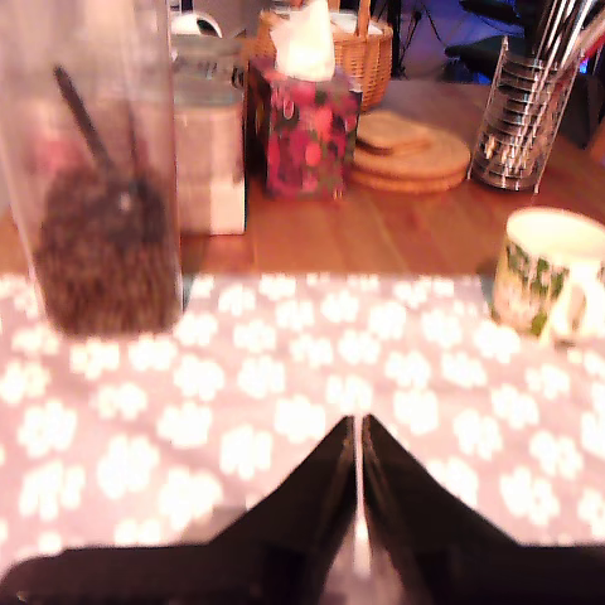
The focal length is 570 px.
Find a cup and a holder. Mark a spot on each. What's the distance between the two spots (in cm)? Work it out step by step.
Cup: at (558, 238), depth ≈ 47.1 cm
Holder: at (530, 88), depth ≈ 63.5 cm
Offset in the image plane ≈ 18.9 cm
Depth offset = 63.5 - 47.1 = 16.4 cm
Distance = sqrt(offset in the image plane^2 + depth offset^2) = sqrt(18.9^2 + 16.4^2) = 25.0 cm
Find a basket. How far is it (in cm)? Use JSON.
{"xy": [362, 51], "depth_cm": 81.6}
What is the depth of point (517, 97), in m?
0.644
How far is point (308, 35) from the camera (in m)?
0.562
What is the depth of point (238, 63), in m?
0.609
